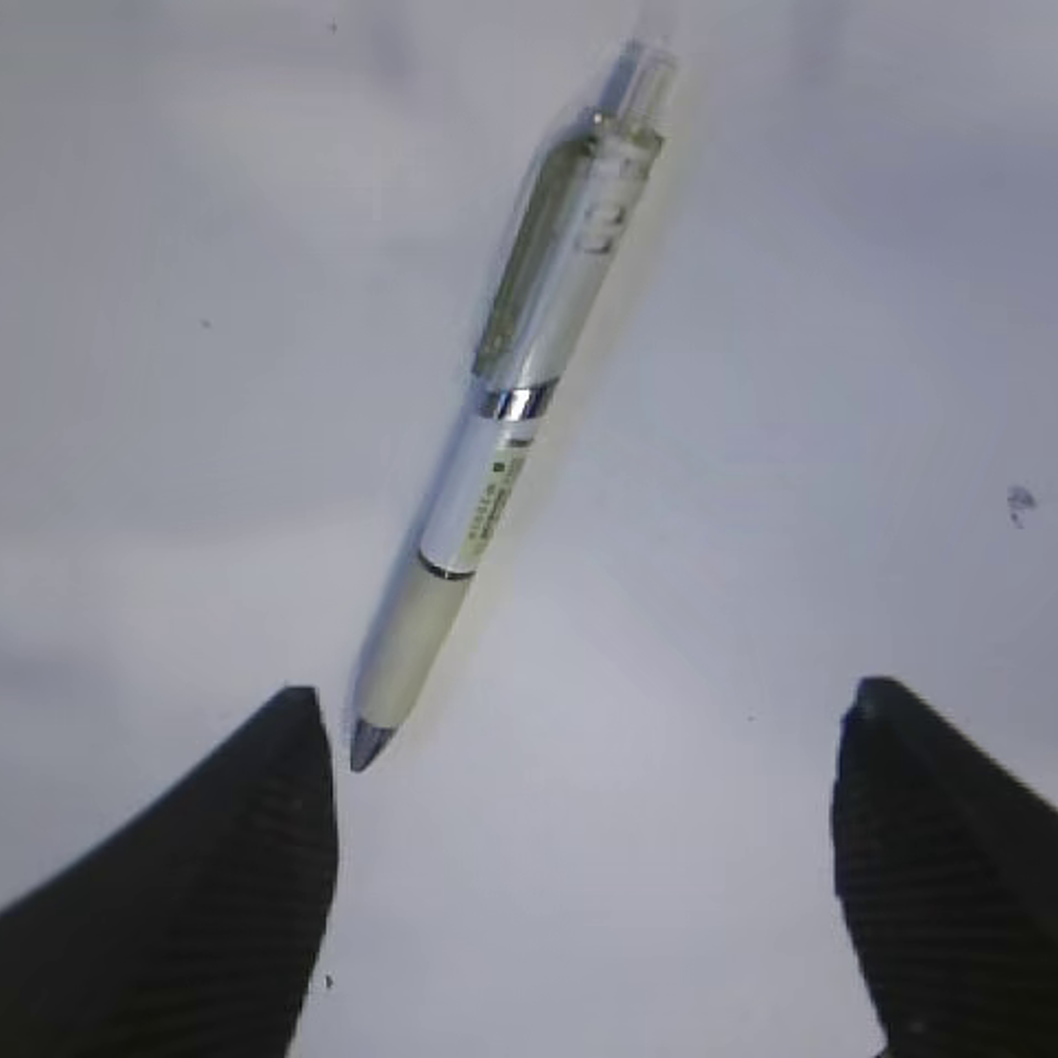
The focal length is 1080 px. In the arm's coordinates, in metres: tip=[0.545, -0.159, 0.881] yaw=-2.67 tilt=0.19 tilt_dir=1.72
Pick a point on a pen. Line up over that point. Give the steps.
Pen: at (587, 177)
Where the gripper would land: (598, 366)
Gap right in the picture ≈ -0.002 m
Gap up in the picture ≈ 0.035 m
Picture right, in the arm's axes = (cos(yaw), sin(yaw)) = (cos(-2.67), sin(-2.67)) = (-0.891, -0.454)
Picture up, in the arm's axes = (-sin(yaw), cos(yaw)) = (0.454, -0.891)
Move = gap right * picture right + gap up * picture up = -0.002 * (-0.891, -0.454) + 0.035 * (0.454, -0.891) = (0.018, -0.030) m
New position = tip + move = (0.545, -0.159) + (0.018, -0.030) = (0.563, -0.189) m
Distance to move = sqrt(0.018^2 + (-0.030)^2) = 0.035 m
Lined up to begin with (within 0.02 m)? 0.035 >= 0.02, so no
